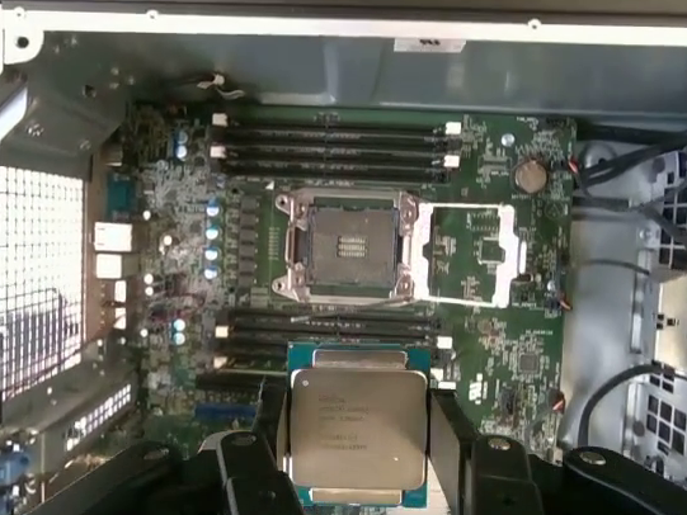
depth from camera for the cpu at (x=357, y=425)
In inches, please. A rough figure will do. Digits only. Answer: 6
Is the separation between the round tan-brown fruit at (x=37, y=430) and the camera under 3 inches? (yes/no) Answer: Not found
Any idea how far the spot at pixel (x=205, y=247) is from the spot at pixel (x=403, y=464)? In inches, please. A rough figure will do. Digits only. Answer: 9
